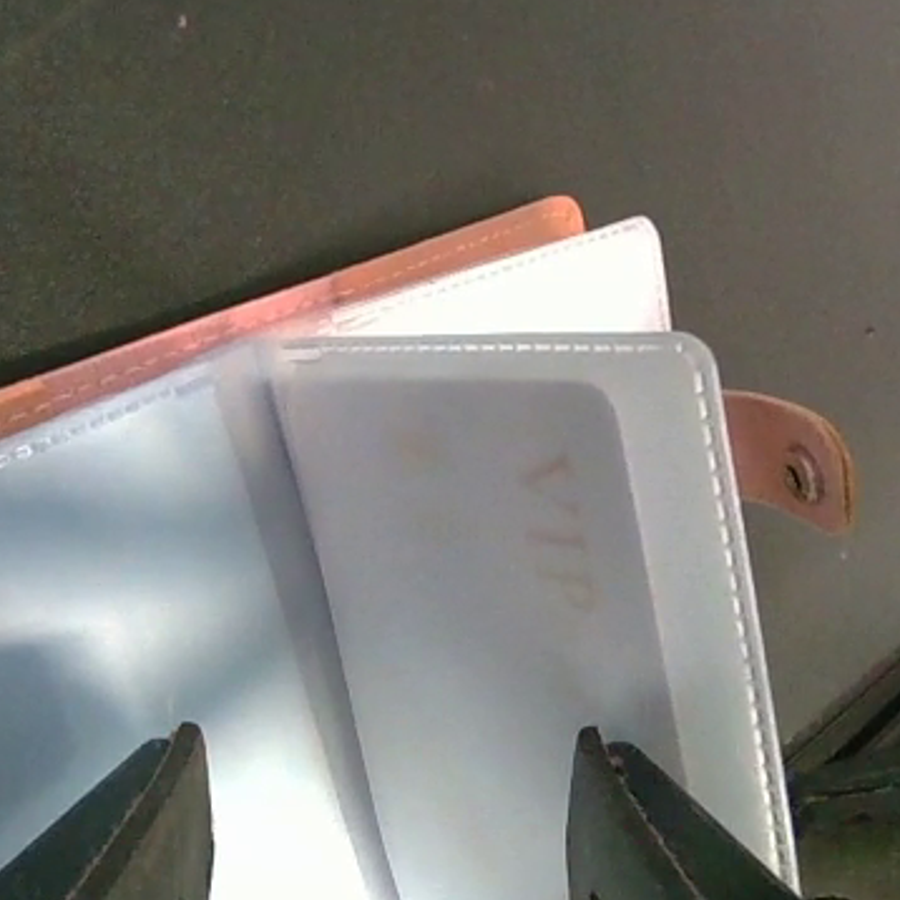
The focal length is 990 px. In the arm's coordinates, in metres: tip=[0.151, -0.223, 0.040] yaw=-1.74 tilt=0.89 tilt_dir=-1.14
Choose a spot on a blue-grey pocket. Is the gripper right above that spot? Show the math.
Blue-grey pocket: pixel (702, 594)
Going straight down, the gripper lands at: (218, 732)
Offset right in the picture: about 0.011 m
Offset up in the picture: about 0.021 m
Picture right, in the arm's axes = (cos(yaw), sin(yaw)) = (cos(-1.74), sin(-1.74)) = (-0.168, -0.986)
Picture up, in the arm's axes = (-sin(yaw), cos(yaw)) = (0.986, -0.168)
Move = offset right * picture right + offset up * picture up = 0.011 * (-0.168, -0.986) + 0.021 * (0.986, -0.168) = (0.019, -0.014) m
New position = tip + move = (0.151, -0.223) + (0.019, -0.014) = (0.170, -0.237) m
Length of the move = sqrt(0.019^2 + (-0.014)^2) = 0.024 m
Lined up (within 0.02 m)? 0.024 >= 0.02, so no
